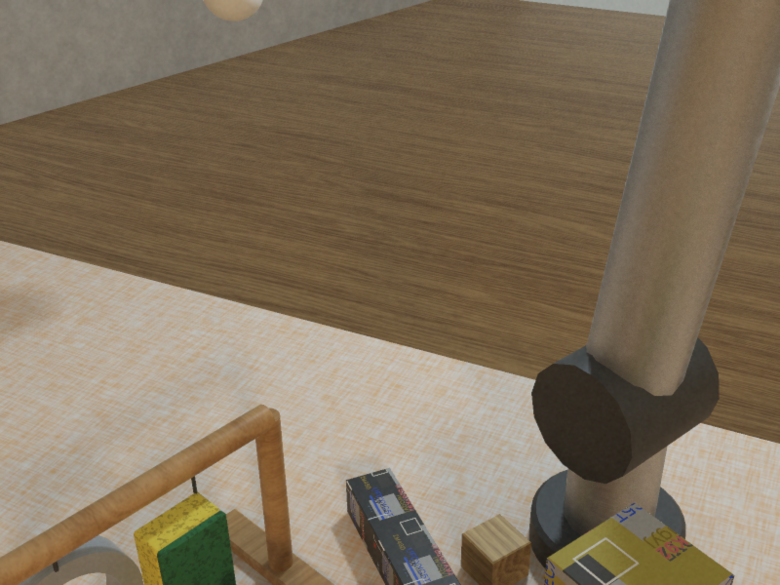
Measured in 3D, the distance from the spot at pixel (3, 47) to the spot at pixel (374, 251) is 177.1 cm.
In camera coordinates, the cube @ (495, 553) has a depth of 77.9 cm.
The spot at pixel (279, 525) appears at a camera distance of 77.6 cm.
From the viewpoint of this photo, the spot at pixel (374, 251) is 279.7 cm away.
Measured from the camera, the spot at pixel (3, 47) is 357.9 cm away.
Of the spot at pixel (184, 539) and the spot at pixel (193, 88), the camera is farther from the spot at pixel (193, 88).
